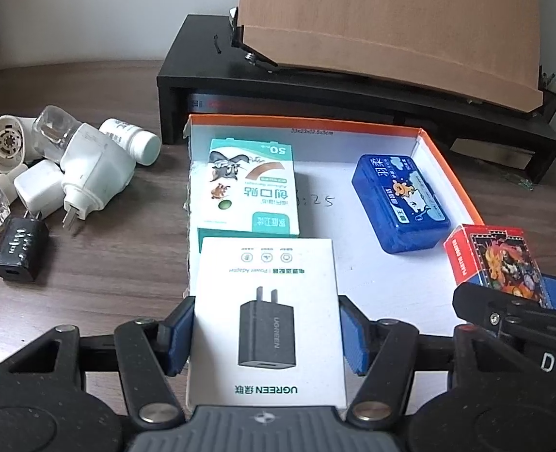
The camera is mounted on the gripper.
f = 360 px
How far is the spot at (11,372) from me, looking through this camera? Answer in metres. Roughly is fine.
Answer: roughly 0.06 m
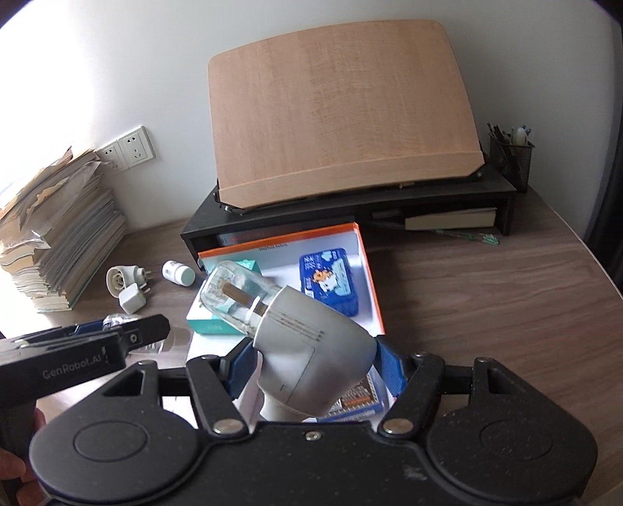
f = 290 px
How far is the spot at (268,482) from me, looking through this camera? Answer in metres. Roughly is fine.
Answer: roughly 0.04 m
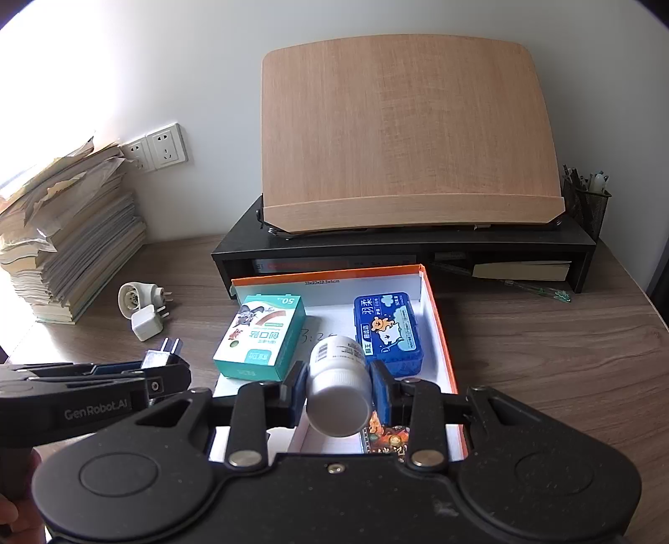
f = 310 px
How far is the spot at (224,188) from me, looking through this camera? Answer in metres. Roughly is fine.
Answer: roughly 0.55 m
